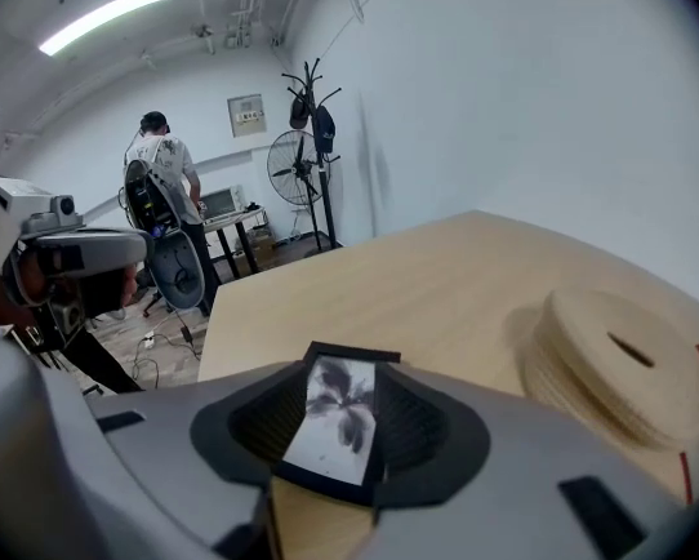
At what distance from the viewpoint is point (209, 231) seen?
4.054 ft

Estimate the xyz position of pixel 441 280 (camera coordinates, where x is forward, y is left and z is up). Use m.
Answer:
(0.353, -0.175, -0.002)

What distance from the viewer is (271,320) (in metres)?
0.31

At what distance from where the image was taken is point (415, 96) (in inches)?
28.63

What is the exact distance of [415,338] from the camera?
249mm

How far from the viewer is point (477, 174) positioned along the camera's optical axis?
0.68m

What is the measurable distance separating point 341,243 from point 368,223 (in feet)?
2.56

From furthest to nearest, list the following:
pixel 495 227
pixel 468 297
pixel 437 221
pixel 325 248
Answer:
1. pixel 325 248
2. pixel 437 221
3. pixel 495 227
4. pixel 468 297

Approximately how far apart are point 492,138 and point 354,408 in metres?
0.93

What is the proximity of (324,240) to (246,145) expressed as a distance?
1720 mm

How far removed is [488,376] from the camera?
0.18 meters

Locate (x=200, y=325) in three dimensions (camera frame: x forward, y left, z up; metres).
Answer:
(1.417, 1.291, -0.417)

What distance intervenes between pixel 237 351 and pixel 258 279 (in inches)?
8.77

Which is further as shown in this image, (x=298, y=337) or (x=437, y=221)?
(x=437, y=221)

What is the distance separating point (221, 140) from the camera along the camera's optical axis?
1863mm

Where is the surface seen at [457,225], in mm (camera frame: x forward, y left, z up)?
(610, -370, 184)

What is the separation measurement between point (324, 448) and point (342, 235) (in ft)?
7.37

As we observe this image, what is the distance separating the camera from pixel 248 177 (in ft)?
7.46

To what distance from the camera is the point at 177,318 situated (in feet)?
4.99

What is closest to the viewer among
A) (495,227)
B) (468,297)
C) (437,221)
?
(468,297)

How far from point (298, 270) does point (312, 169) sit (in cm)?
188.2

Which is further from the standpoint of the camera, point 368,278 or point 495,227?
point 495,227

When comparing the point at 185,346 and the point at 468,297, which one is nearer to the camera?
the point at 468,297
